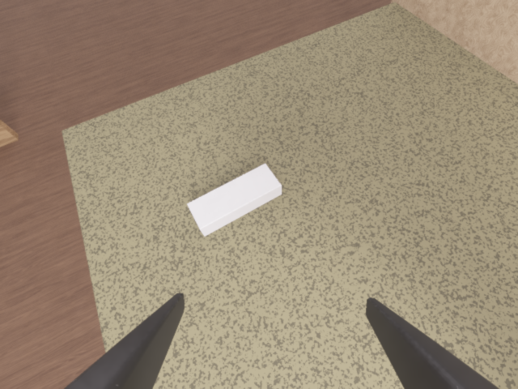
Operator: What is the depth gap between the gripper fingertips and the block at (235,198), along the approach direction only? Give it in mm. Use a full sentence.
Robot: In the pointing direction, the distance still to close between the jaws and the block at (235,198) is 262 millimetres.
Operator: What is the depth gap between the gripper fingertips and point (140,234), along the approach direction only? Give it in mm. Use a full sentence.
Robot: In the pointing direction, the distance still to close between the jaws and point (140,234) is 268 millimetres.
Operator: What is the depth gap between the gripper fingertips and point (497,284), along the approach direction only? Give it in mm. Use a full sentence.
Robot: In the pointing direction, the distance still to close between the jaws and point (497,284) is 195 millimetres.
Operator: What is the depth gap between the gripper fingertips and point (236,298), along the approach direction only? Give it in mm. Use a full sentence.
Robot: In the pointing direction, the distance still to close between the jaws and point (236,298) is 202 millimetres.
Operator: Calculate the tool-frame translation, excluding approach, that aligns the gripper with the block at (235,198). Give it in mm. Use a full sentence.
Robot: Centering the claw on the block at (235,198) means moving it 47 millimetres left and 16 millimetres up.
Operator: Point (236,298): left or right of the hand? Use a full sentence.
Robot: Relative to the gripper, point (236,298) is on the left.
